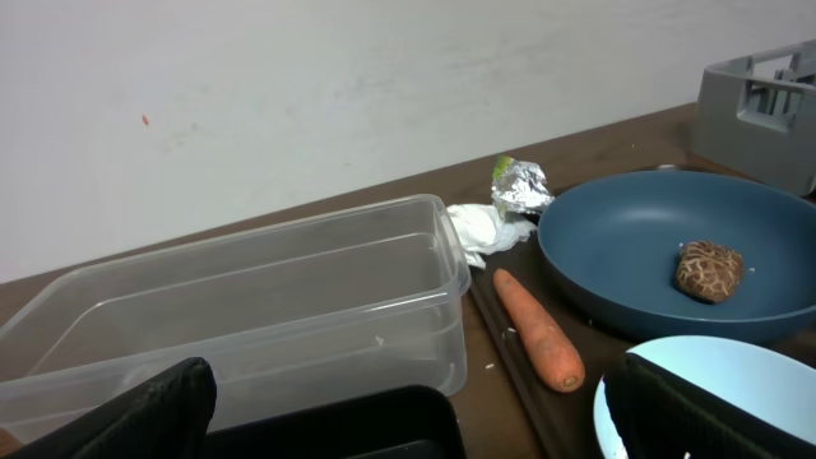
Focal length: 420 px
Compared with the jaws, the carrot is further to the right in the image.
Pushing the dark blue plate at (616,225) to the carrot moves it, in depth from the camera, closer
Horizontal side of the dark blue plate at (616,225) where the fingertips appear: left
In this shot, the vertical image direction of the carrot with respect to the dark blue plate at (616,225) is down.
